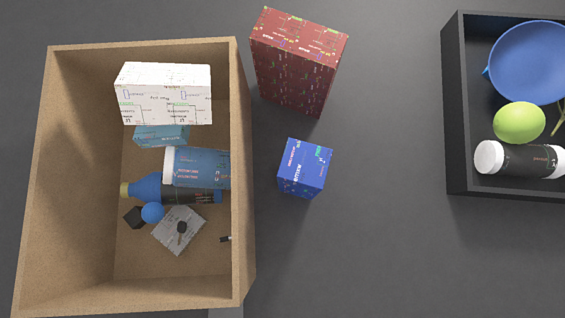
If you measured straight from the box at (295, 60) to pixel (361, 254) with a ruler, what would you get (centimeters)? Just the number.
40.5

From the camera's point of view, which is nearer: the box at (295, 60) or the key at (181, 230)?
box

Which has the larger depth value, pixel (217, 185) or pixel (361, 254)?
pixel (361, 254)

Which is the more distant of pixel (130, 221) and pixel (41, 189)?
pixel (130, 221)

